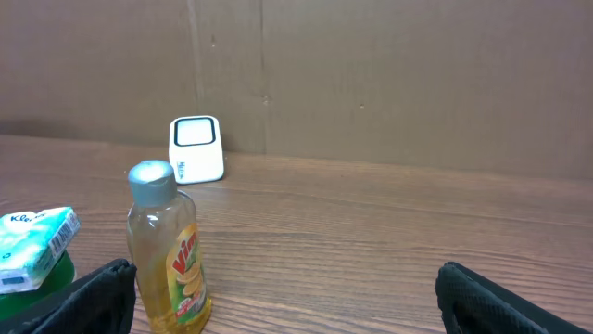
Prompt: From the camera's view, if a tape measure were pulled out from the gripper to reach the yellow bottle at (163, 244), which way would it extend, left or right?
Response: left

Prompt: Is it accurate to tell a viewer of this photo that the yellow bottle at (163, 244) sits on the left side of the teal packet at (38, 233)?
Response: no

